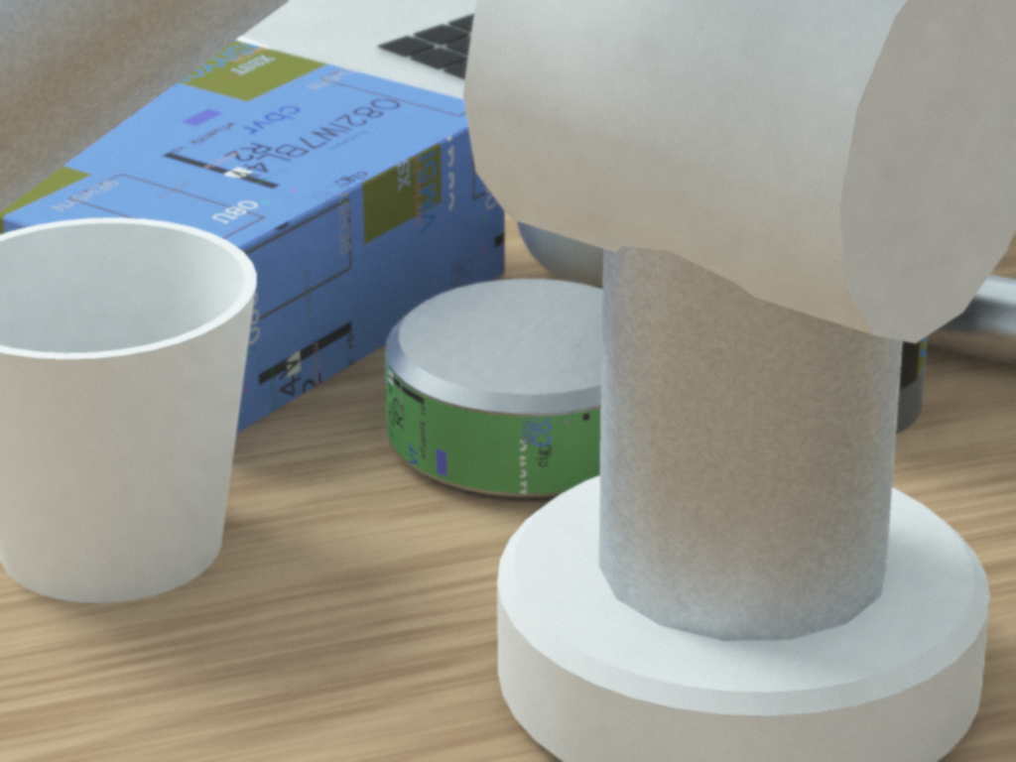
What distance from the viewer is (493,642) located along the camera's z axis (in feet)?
2.460

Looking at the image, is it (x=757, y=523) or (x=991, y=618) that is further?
(x=991, y=618)

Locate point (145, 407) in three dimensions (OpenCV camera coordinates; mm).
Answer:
(-94, 7, 733)

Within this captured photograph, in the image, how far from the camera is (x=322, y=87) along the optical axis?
944mm

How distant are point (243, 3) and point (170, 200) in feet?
1.015

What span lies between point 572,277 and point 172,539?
0.215 m

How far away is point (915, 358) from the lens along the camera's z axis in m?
0.847

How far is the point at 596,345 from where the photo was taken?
82.8 cm

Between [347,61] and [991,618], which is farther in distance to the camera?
[347,61]

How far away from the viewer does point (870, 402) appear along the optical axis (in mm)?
668

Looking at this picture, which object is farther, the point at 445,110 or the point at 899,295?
the point at 445,110

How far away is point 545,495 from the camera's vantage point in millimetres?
811

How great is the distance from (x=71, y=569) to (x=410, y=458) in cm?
11.3

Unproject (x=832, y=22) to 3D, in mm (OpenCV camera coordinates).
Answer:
(69, -76, 599)

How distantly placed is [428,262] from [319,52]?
22.2cm

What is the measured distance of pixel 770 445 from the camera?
661 mm

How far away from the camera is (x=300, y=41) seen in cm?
112.1
